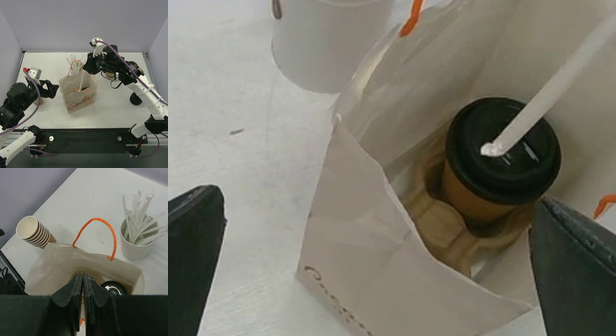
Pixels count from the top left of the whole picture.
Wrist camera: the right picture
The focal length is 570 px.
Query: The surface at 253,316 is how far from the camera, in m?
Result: 0.452 m
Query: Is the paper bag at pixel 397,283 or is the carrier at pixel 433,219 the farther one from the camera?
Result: the carrier
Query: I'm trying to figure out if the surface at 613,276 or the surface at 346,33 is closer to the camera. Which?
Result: the surface at 613,276
